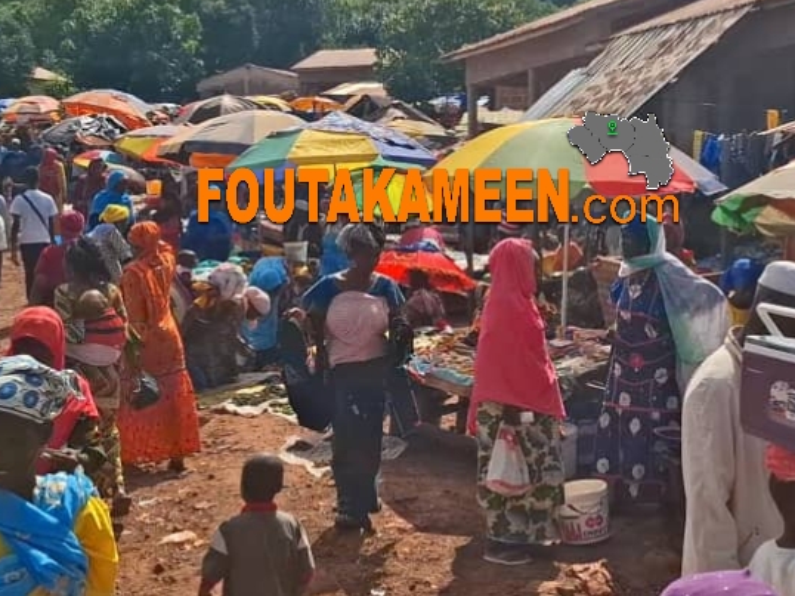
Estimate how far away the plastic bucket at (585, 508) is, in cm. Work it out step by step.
Edges: (585, 478), (585, 545)
Real span ≈ 35.4 cm
Span in the image = 545 - 478 = 67 px
Focal length ≈ 1130 px
Distance = focal length * real span / span in the image = 1130 * 35.4 / 67 = 597.0 cm
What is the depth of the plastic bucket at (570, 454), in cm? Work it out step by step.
Edges: (569, 421), (569, 479)
Real span ≈ 34.1 cm
Span in the image = 479 - 421 = 58 px
Distance = focal length * real span / span in the image = 1130 * 34.1 / 58 = 664.4 cm
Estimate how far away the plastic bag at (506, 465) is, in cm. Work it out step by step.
Edges: (506, 426), (506, 496)
Real span ≈ 35.7 cm
Span in the image = 496 - 426 = 70 px
Distance = focal length * real span / span in the image = 1130 * 35.7 / 70 = 576.3 cm
